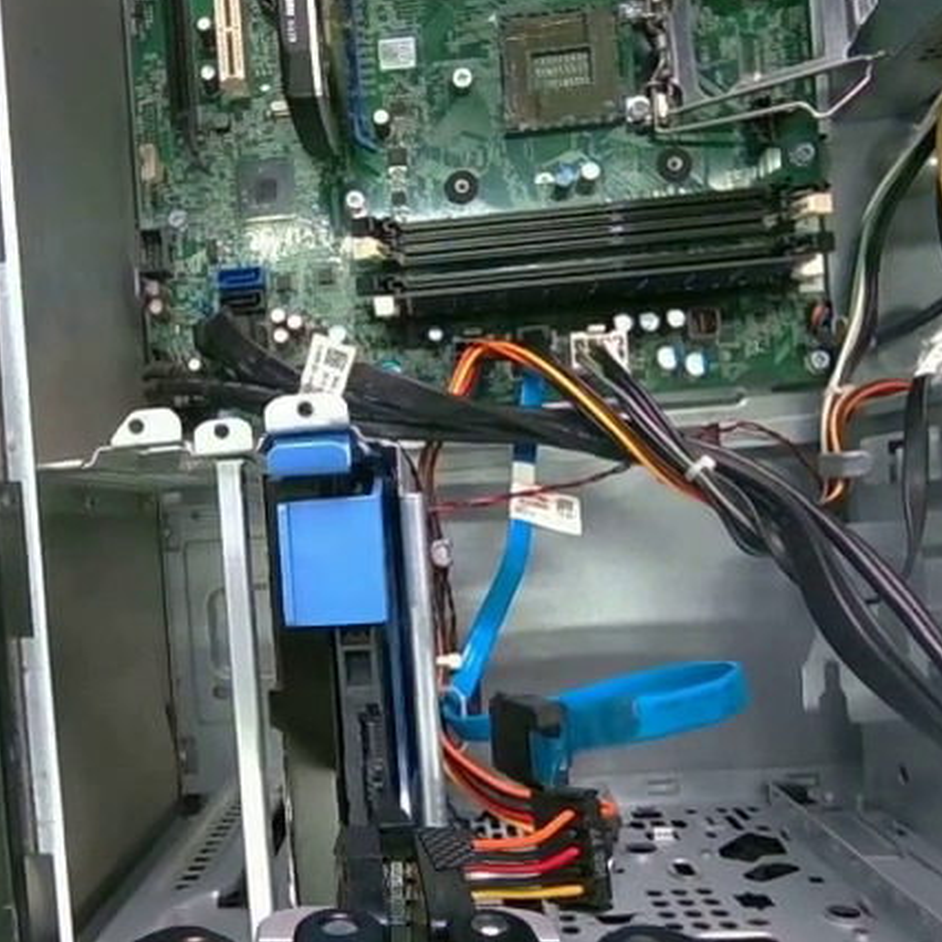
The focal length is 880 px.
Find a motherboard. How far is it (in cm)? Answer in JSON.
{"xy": [403, 175], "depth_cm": 31.9}
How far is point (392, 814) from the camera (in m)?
0.186
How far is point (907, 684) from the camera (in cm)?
20.2
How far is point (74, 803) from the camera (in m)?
0.223
